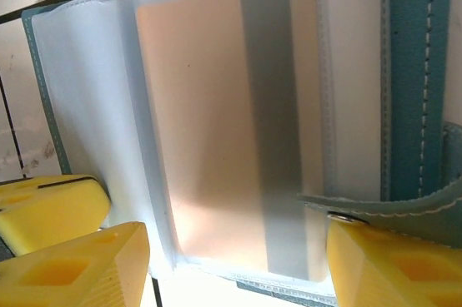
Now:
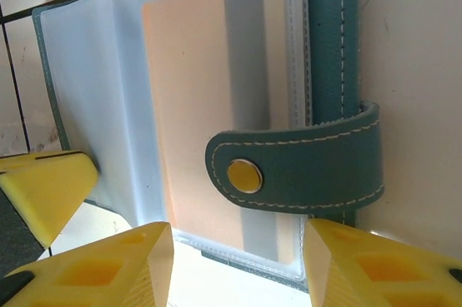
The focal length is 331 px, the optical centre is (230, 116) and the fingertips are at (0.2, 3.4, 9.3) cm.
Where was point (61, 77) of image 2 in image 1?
[58, 89]
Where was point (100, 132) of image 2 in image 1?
[103, 153]
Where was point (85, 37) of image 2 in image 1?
[82, 43]
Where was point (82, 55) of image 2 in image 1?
[79, 63]
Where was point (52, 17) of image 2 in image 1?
[44, 20]
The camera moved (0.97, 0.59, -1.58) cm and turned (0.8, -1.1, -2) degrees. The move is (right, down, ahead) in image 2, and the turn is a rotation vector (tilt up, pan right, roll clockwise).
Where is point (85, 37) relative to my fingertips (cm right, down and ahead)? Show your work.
Same point in image 1: (82, 43)
Lens distortion: small
Without the rotation = (82, 43) rotated by (-0.8, 1.1, 2) degrees = (93, 43)
Parallax in x = 93 - 85 = 8 px, too small to triangulate
Estimated depth ≈ 13.3 cm
Right of the camera = (x - centre x) · depth / focal length = (85 - 230) · 13.3 / 331 = -5.8 cm
Down from the camera = (y - centre y) · depth / focal length = (37 - 116) · 13.3 / 331 = -3.2 cm
Offset = (right, down, depth) - fingertips = (-5.8, -3.2, 13.3) - (0.2, 3.4, 9.3) = (-6.0, -6.6, 4.0) cm
Between the fingers? no
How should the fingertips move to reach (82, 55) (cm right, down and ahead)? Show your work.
Same point in image 1: (79, 63)
Lens distortion: small
Without the rotation = (79, 63) rotated by (-0.8, 1.1, 2) degrees = (89, 63)
Parallax in y = 63 - 55 = 8 px, too small to triangulate
Estimated depth ≈ 13.8 cm
Right of the camera = (x - centre x) · depth / focal length = (82 - 230) · 13.8 / 331 = -6.2 cm
Down from the camera = (y - centre y) · depth / focal length = (55 - 116) · 13.8 / 331 = -2.5 cm
Offset = (right, down, depth) - fingertips = (-6.2, -2.5, 13.8) - (0.2, 3.4, 9.3) = (-6.4, -5.9, 4.5) cm
Between the fingers? no
